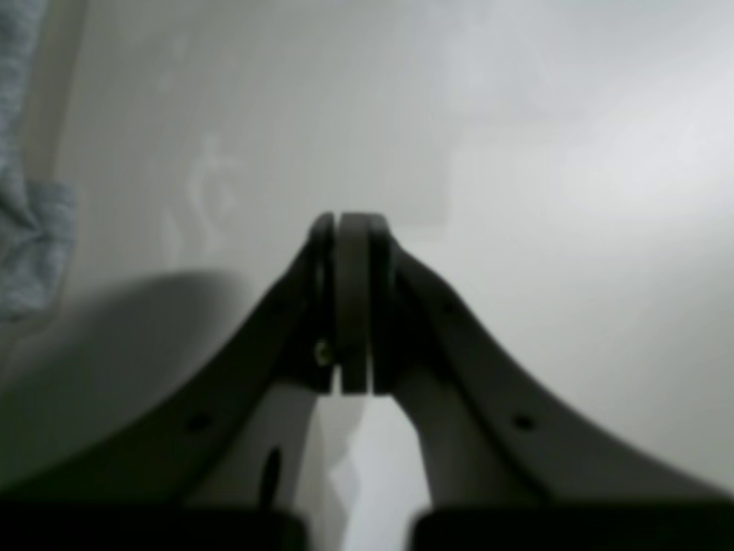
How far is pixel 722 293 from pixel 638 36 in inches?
4.28

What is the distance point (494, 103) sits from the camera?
16.1cm

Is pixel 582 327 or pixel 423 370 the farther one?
pixel 582 327

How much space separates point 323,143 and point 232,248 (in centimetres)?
5.2

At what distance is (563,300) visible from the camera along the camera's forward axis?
168mm

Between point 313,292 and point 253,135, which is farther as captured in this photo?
point 253,135

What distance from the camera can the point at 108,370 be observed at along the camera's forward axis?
6.20 inches

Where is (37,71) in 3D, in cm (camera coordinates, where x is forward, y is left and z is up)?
(14.7, 11.7, 7.2)

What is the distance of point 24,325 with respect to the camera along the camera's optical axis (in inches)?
6.05

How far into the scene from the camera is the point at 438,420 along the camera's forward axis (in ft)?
0.248

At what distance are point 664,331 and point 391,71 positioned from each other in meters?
0.151

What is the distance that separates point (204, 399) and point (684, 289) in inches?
7.42

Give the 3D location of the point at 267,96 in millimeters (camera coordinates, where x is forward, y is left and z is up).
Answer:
(155, 37, 66)

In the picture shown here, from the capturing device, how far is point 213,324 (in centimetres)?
15.9

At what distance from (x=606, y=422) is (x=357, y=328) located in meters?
0.139

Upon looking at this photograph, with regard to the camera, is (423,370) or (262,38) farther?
(262,38)

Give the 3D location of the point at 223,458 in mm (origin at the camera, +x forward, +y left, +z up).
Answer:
(53, 18, -23)

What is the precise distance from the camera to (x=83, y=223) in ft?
0.502

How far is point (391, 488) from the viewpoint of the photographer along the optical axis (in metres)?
0.172

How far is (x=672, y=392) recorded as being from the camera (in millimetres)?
174

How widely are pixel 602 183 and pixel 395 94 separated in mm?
88
